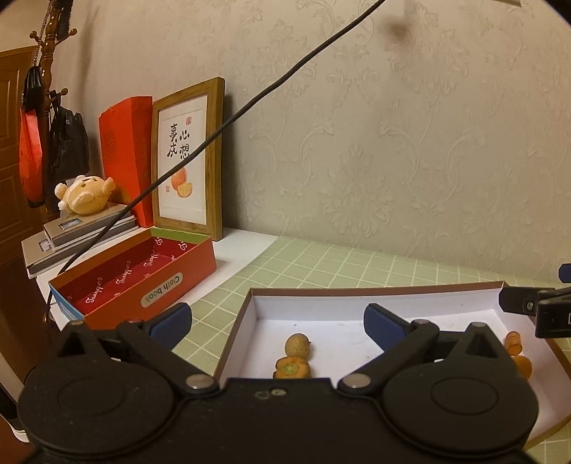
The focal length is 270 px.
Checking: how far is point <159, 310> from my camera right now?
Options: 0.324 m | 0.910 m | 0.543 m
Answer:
0.324 m
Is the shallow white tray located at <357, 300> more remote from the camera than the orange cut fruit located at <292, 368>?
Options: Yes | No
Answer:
Yes
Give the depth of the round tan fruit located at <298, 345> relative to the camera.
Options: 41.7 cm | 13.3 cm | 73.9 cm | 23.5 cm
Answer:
23.5 cm
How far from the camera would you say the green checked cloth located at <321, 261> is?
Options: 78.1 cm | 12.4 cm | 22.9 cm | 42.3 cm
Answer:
42.3 cm
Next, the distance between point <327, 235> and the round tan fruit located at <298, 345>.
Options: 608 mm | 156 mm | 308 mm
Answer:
308 mm
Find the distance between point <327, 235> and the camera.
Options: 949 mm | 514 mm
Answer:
514 mm
